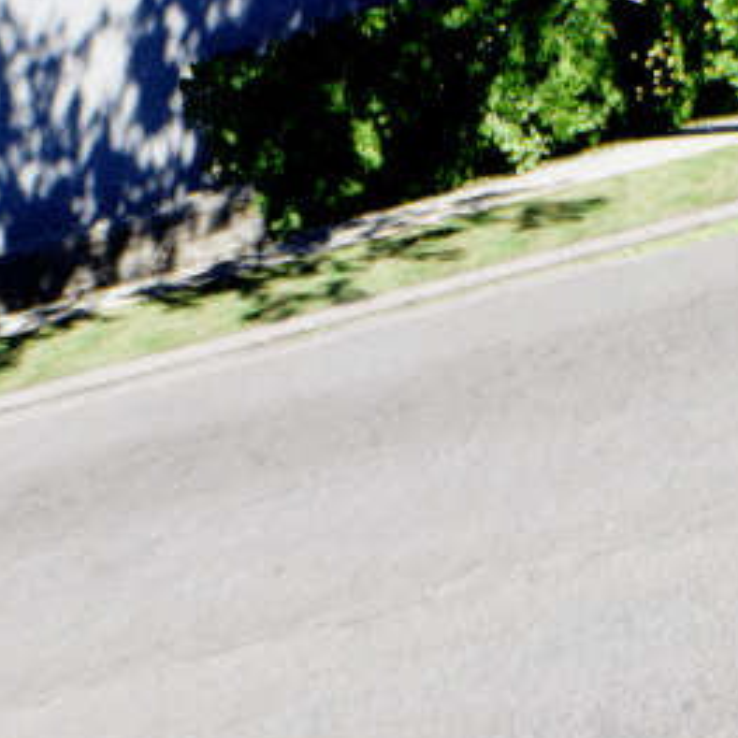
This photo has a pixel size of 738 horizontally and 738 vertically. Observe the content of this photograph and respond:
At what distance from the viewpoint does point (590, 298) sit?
744cm

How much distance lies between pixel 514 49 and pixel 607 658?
8.68 m

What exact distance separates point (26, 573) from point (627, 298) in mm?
4857

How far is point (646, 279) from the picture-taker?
7.49m

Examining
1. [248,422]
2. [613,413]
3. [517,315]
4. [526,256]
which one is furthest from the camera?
[526,256]

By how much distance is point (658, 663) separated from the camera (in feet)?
11.8

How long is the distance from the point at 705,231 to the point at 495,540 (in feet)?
15.4

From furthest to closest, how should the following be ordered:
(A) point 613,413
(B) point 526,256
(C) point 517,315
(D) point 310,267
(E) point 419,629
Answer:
1. (D) point 310,267
2. (B) point 526,256
3. (C) point 517,315
4. (A) point 613,413
5. (E) point 419,629

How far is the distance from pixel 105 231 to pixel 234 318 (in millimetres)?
2906

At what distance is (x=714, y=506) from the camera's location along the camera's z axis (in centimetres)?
445

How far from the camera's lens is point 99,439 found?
760 cm

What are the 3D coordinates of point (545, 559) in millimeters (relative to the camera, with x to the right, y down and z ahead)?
(917, 990, 4458)

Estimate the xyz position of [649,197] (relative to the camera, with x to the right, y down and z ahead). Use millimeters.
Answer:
(2849, -1677, 9061)

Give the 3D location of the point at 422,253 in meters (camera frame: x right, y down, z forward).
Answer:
(0.59, -1.12, 9.40)

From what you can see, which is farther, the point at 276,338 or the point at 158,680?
the point at 276,338

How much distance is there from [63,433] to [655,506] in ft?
17.3

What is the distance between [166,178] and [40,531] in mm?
9124

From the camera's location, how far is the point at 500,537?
4746 millimetres

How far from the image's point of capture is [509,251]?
28.7ft

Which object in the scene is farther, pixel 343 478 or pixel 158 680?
pixel 343 478

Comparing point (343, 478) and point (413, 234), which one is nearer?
point (343, 478)

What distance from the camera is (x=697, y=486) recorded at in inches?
183

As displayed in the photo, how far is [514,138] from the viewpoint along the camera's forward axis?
36.5ft
